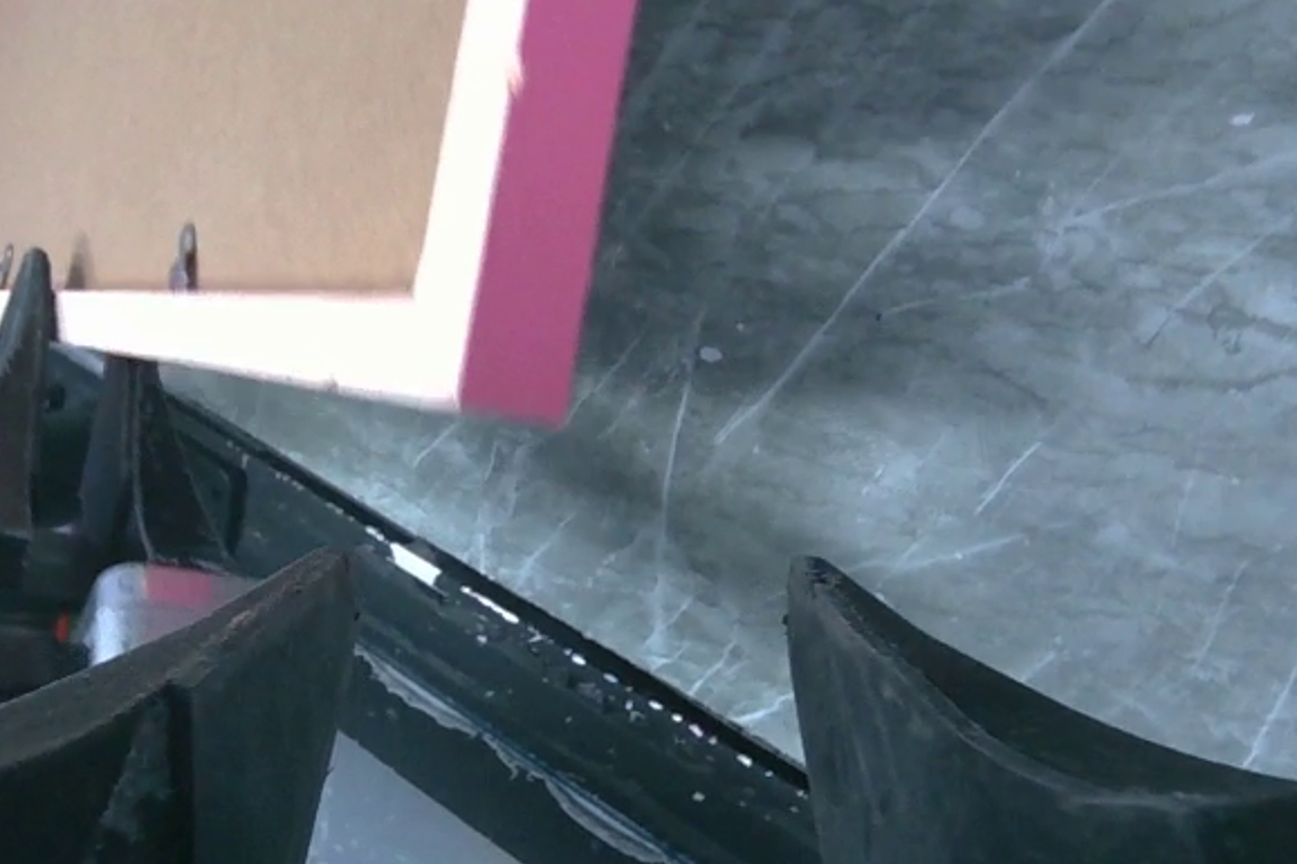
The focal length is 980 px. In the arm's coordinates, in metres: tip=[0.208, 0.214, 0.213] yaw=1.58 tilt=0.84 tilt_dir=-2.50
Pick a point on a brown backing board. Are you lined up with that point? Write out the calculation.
Brown backing board: at (214, 75)
Where the gripper would land if lowered straight down: (935, 387)
Gap right in the picture ≈ -0.125 m
Gap up in the picture ≈ 0.086 m
Picture right, in the arm's axes = (cos(yaw), sin(yaw)) = (cos(1.58), sin(1.58)) = (-0.009, 1.000)
Picture up, in the arm's axes = (-sin(yaw), cos(yaw)) = (-1.000, -0.009)
Move = gap right · picture right + gap up · picture up = -0.125 · (-0.009, 1.000) + 0.086 · (-1.000, -0.009) = (-0.085, -0.126) m
Goal = tip + move = (0.208, 0.214) + (-0.085, -0.126) = (0.123, 0.088) m
Distance to move = √((-0.085)² + (-0.126)²) = 0.152 m
Lined up (within 0.02 m)? 0.152 ≥ 0.02, so no
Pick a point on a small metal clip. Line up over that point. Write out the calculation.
Small metal clip: at (180, 270)
Where the gripper would land if lowered straight down: (935, 387)
Gap right in the picture ≈ -0.124 m
Gap up in the picture ≈ 0.042 m
Picture right, in the arm's axes = (cos(yaw), sin(yaw)) = (cos(1.58), sin(1.58)) = (-0.009, 1.000)
Picture up, in the arm's axes = (-sin(yaw), cos(yaw)) = (-1.000, -0.009)
Move = gap right · picture right + gap up · picture up = -0.124 · (-0.009, 1.000) + 0.042 · (-1.000, -0.009) = (-0.041, -0.124) m
Goal = tip + move = (0.208, 0.214) + (-0.041, -0.124) = (0.167, 0.090) m
Distance to move = √((-0.041)² + (-0.124)²) = 0.131 m
Lined up before moving (within 0.02 m)? 0.131 ≥ 0.02, so no
